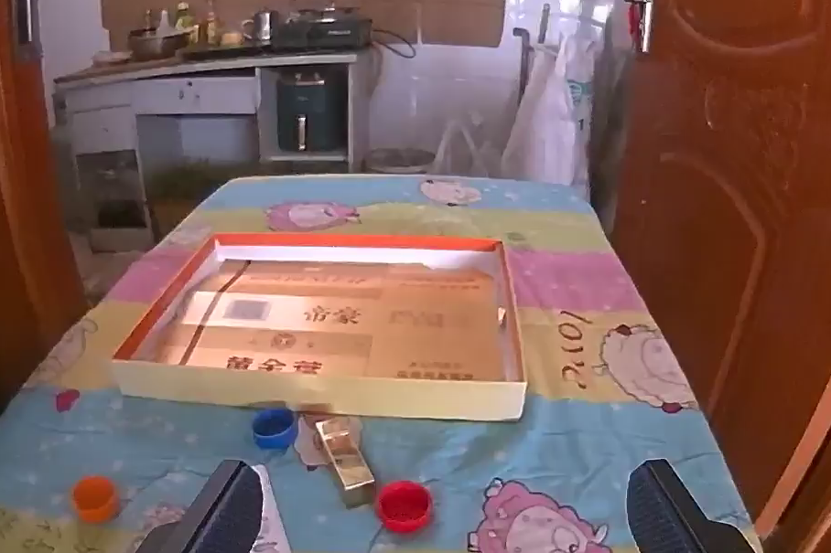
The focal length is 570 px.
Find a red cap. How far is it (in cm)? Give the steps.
Position in the image: (405, 505)
Edge pixels: (376, 507), (432, 507)
Span in pixels = 432 - 376 = 56 px
True span ≈ 3.2 cm
Depth = focal length × true span / span in pixels = 570 × 3.2 / 56 = 32.6 cm
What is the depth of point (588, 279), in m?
0.57
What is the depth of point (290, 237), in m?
0.55
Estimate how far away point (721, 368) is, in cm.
82.1
